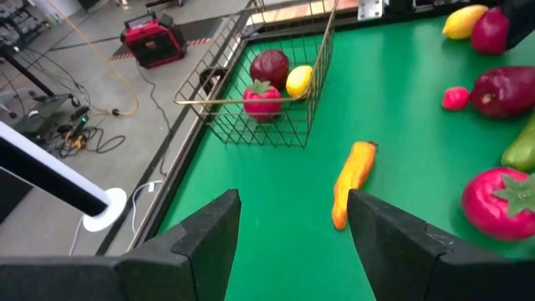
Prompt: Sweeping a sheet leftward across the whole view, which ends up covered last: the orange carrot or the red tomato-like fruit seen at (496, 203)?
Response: The orange carrot

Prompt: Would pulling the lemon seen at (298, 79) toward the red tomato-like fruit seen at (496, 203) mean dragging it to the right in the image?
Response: Yes

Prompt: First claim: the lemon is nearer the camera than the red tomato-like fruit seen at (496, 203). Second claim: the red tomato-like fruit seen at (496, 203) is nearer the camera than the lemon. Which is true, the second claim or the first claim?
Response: The second claim

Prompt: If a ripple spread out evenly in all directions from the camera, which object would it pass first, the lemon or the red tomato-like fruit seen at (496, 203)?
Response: The red tomato-like fruit

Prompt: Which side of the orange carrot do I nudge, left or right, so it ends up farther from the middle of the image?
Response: Left

